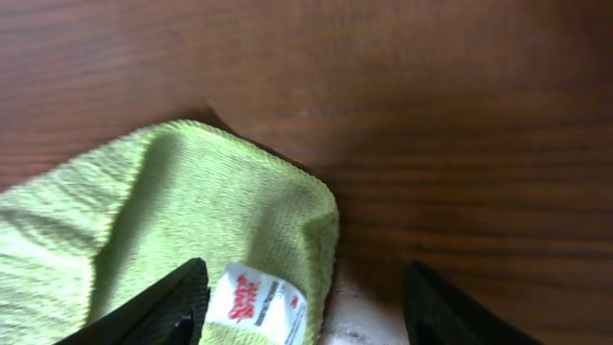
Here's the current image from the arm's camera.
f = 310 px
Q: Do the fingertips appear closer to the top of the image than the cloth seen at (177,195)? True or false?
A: False
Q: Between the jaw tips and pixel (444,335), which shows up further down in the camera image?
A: Pixel (444,335)
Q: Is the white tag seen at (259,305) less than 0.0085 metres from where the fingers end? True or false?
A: False
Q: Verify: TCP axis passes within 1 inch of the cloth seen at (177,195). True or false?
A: False
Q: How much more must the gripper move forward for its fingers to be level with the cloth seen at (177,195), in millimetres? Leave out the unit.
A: 40
